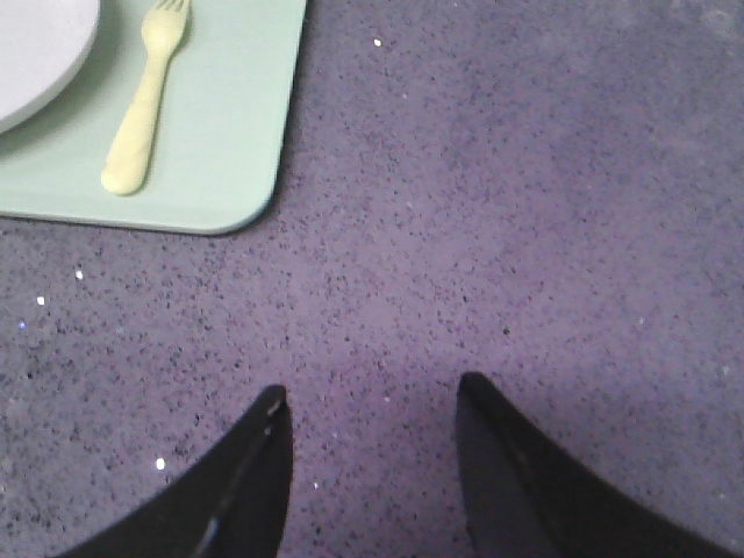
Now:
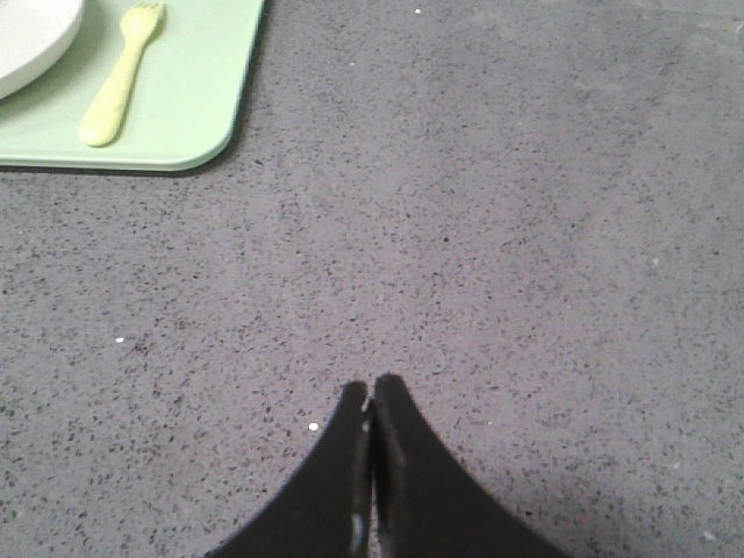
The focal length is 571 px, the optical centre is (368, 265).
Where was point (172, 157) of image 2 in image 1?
[208, 213]
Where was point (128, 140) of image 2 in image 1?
[157, 187]
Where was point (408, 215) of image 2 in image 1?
[465, 300]
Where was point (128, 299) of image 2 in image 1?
[163, 393]
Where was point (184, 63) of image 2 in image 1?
[216, 84]
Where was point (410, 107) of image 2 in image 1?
[469, 158]
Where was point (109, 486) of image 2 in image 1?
out of view
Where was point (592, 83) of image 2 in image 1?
[669, 137]
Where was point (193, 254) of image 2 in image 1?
[233, 338]
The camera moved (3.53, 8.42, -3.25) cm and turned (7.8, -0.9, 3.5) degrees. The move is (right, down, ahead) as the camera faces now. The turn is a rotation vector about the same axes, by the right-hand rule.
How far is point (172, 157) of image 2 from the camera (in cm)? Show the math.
Match in image 1: (208, 213)
Lens distortion: small
With the camera's turn undone = (208, 213) rotated by (-7.8, 0.9, -3.5) degrees = (217, 300)
Disparity in y = 300 - 157 = 143 px
Pixels from centre = 300 - 265 = 35 px
Depth = (focal length * move down - pixels from centre * move ahead) / disparity = (571 * 8.42 - 35 * (-3.25)) / 143 = (4807.82 - (-113.75)) / 143 = 4921.57 / 143 = 34.4 cm
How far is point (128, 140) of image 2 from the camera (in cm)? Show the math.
Match in image 1: (157, 187)
Lens distortion: small
With the camera's turn undone = (157, 187) rotated by (-7.8, 0.9, -3.5) degrees = (167, 278)
Disparity in y = 278 - 140 = 138 px
Pixels from centre = 278 - 265 = 13 px
Depth = (focal length * move down - pixels from centre * move ahead) / disparity = (571 * 8.42 - 13 * (-3.25)) / 138 = (4807.82 - (-42.25)) / 138 = 4850.07 / 138 = 35.1 cm
